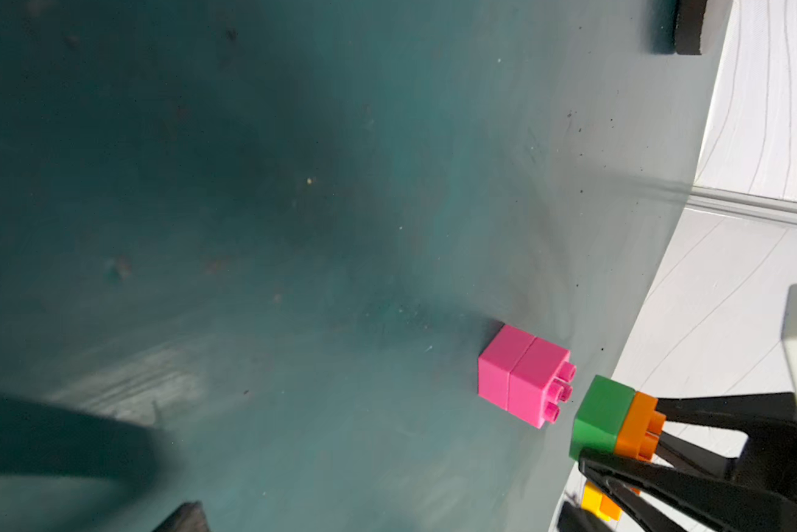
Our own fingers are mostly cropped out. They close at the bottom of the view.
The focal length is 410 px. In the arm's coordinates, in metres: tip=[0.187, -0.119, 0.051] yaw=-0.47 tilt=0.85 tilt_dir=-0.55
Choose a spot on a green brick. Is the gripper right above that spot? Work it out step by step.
Green brick: at (608, 398)
Where the gripper would land: (277, 429)
Gap right in the image: about 0.144 m
Gap up in the image: about -0.051 m (as if seen from straight overhead; perspective puts the point's pixel above the landing spot)
Image right, in the arm's axes = (cos(yaw), sin(yaw)) = (cos(-0.47), sin(-0.47)) = (0.892, -0.453)
Image up, in the arm's axes = (-sin(yaw), cos(yaw)) = (0.453, 0.892)
Move = gap right * image right + gap up * image up = 0.144 * (0.892, -0.453) + (-0.051) * (0.453, 0.892) = (0.105, -0.111) m
Target = tip + move = (0.187, -0.119) + (0.105, -0.111) = (0.292, -0.230) m
Length of the move = sqrt(0.105^2 + (-0.111)^2) = 0.153 m
Lined up (within 0.02 m)? 0.153 >= 0.02, so no
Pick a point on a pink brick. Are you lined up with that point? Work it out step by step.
Pink brick: at (511, 343)
Where the gripper would land: (277, 429)
Gap right in the image: about 0.134 m
Gap up in the image: about -0.039 m (as if seen from straight overhead; perspective puts the point's pixel above the landing spot)
Image right, in the arm's axes = (cos(yaw), sin(yaw)) = (cos(-0.47), sin(-0.47)) = (0.892, -0.453)
Image up, in the arm's axes = (-sin(yaw), cos(yaw)) = (0.453, 0.892)
Move = gap right * image right + gap up * image up = 0.134 * (0.892, -0.453) + (-0.039) * (0.453, 0.892) = (0.102, -0.095) m
Target = tip + move = (0.187, -0.119) + (0.102, -0.095) = (0.289, -0.214) m
Length of the move = sqrt(0.102^2 + (-0.095)^2) = 0.139 m
Lined up (within 0.02 m)? 0.139 >= 0.02, so no
